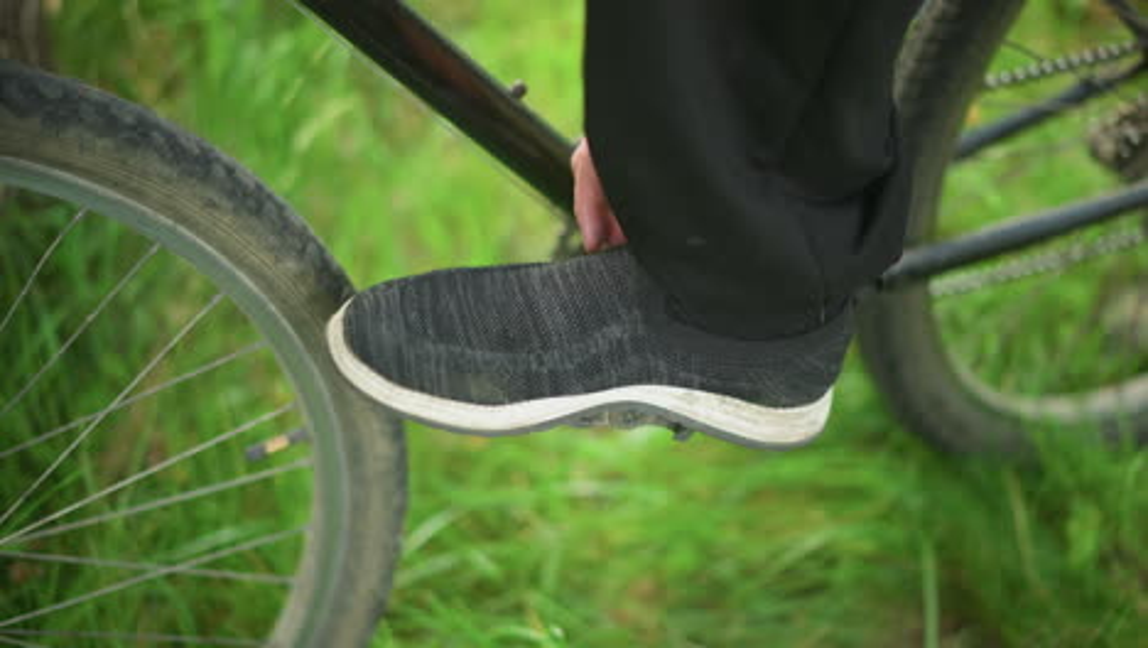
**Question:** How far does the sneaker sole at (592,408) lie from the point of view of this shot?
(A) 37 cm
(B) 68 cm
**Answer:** B

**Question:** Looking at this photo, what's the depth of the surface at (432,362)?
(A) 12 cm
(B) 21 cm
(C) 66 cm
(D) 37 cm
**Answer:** C

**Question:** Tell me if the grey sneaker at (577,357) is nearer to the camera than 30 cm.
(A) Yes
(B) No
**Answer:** B

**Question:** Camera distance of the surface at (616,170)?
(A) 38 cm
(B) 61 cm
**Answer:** B

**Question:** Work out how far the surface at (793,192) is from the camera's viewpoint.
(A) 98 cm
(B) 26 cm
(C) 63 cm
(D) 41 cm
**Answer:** C

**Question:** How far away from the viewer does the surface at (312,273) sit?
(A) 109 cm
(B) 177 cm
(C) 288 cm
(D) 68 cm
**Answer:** D

